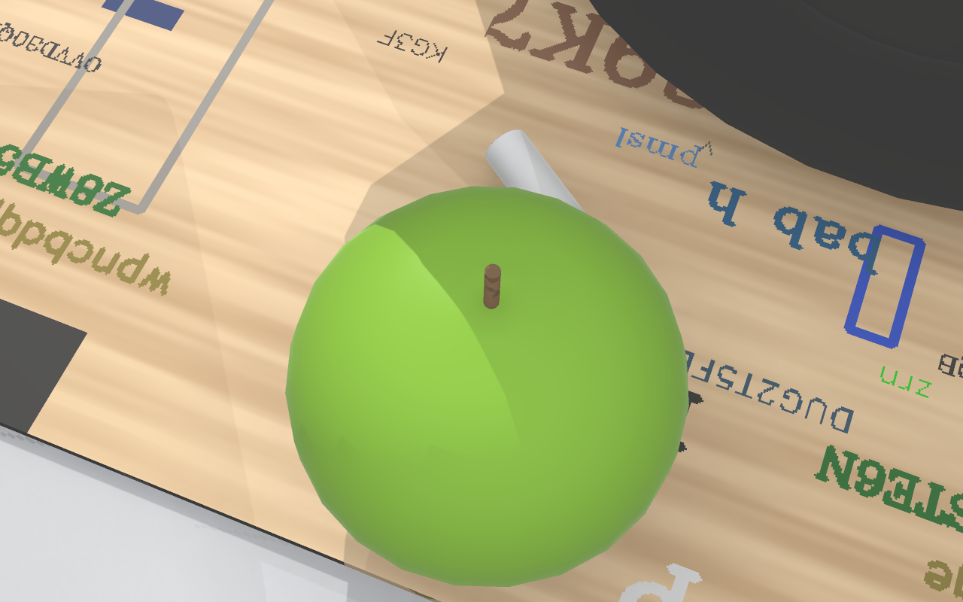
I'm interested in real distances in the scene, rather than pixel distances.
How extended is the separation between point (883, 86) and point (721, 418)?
8.8cm

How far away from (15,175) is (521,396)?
151 mm

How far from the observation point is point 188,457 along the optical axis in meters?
0.26

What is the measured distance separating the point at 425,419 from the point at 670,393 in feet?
0.14

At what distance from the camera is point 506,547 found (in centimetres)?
20.2

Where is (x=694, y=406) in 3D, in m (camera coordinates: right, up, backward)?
(0.044, -0.022, -0.263)

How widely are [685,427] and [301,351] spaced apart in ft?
0.29

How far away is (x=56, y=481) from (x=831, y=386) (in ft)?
0.53

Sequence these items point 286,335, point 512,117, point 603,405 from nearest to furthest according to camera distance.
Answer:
1. point 603,405
2. point 286,335
3. point 512,117

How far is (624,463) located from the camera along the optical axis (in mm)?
203

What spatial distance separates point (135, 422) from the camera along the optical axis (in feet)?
0.85

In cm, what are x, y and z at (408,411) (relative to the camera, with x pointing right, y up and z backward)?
(-1.1, -1.7, -19.6)

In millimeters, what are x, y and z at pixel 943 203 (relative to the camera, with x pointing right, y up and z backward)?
(98, 21, -269)

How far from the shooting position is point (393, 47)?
0.30 metres

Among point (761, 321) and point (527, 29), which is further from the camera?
point (527, 29)

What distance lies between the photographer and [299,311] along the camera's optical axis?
272 millimetres

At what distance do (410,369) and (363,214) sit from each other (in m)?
0.09

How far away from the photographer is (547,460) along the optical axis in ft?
0.64

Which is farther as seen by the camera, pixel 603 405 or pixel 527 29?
pixel 527 29

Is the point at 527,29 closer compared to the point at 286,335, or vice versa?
the point at 286,335

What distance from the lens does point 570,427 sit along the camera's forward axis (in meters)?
0.20

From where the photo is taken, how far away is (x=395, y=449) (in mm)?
198

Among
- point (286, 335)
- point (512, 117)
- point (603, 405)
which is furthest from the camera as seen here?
point (512, 117)
